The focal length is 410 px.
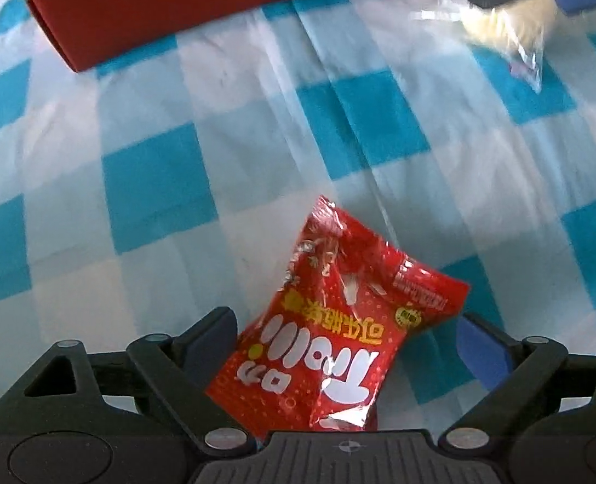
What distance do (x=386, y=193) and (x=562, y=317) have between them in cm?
11.1

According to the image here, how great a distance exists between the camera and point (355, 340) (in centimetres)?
16.5

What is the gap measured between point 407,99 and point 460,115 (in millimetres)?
30

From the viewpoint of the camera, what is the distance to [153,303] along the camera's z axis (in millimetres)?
178

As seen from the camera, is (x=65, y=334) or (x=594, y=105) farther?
(x=594, y=105)

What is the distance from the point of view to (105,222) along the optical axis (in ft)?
0.620

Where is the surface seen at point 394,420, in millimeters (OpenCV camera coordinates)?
(40, 79, 164)

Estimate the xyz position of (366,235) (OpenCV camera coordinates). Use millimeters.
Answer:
(29, -3, 172)

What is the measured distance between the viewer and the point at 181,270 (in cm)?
18.2

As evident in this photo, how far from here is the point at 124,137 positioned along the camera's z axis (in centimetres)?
20.1

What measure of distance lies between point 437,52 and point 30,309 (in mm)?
266

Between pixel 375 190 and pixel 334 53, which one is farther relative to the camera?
pixel 334 53

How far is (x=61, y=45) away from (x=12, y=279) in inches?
5.23

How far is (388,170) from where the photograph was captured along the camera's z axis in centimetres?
19.2

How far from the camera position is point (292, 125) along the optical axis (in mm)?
199

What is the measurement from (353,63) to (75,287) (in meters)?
0.187

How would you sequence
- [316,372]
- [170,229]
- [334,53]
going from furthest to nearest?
[334,53]
[170,229]
[316,372]

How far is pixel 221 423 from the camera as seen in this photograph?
68 millimetres

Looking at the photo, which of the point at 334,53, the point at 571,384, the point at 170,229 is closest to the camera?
the point at 571,384

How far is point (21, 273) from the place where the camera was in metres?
0.184

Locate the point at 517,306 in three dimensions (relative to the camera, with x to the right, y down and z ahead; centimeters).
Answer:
(10.4, 3.2, 17.5)

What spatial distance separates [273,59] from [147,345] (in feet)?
0.556
